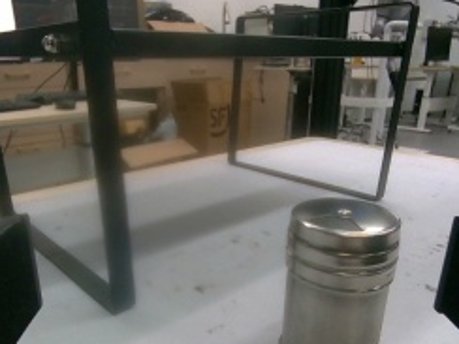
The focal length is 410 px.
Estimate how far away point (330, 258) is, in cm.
14.4
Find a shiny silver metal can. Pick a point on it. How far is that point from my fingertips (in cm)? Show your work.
Where the fingertips would meet: at (230, 241), depth ≈ 11.4 cm
Shiny silver metal can: at (343, 239), depth ≈ 14.1 cm
Ahead = object depth − fingertip depth = 14.1 − 11.4 = 2.7 cm
Right of the fingertips ≈ 4.1 cm
Down from the fingertips ≈ 0.1 cm
Distance = √(ahead² + right² + down²) = √(2.7² + 4.1² + 0.1²) = 4.9 cm
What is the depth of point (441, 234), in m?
0.335
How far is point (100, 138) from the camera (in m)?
0.194
